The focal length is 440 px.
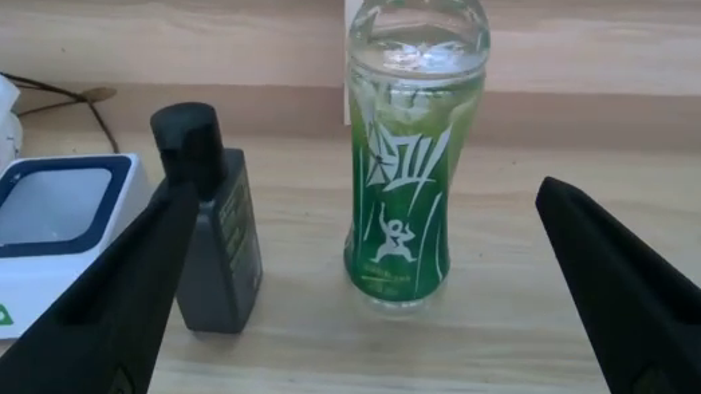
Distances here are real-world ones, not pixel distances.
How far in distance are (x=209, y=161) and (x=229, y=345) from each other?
0.124 metres

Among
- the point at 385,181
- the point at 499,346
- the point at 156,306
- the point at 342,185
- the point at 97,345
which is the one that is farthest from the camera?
the point at 342,185

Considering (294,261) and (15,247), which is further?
(294,261)

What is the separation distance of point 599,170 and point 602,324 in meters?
0.386

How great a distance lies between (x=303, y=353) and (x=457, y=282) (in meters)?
0.120

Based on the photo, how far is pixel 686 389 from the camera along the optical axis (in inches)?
2.77

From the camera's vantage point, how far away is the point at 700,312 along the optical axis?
7.8 cm

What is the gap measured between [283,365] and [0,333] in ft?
0.579

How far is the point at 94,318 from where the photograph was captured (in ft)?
0.255

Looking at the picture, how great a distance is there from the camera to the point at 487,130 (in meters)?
0.485

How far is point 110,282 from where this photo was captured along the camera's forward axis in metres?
0.084

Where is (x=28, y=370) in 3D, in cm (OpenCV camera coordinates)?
(-4.9, 2.7, 6.5)

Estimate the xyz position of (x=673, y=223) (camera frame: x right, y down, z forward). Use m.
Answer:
(0.267, 0.022, 0.370)

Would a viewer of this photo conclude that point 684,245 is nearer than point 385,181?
No

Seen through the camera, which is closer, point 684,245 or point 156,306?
point 156,306

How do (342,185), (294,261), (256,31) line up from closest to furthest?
1. (294,261)
2. (342,185)
3. (256,31)

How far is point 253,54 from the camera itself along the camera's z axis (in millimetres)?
567

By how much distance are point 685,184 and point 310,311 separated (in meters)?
0.366

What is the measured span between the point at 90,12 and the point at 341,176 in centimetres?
39.9

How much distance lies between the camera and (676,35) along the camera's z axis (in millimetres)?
508

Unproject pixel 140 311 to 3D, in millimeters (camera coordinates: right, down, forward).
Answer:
(-41, 23, 85)

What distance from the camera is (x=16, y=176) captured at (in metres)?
0.303

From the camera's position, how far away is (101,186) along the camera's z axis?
0.979ft
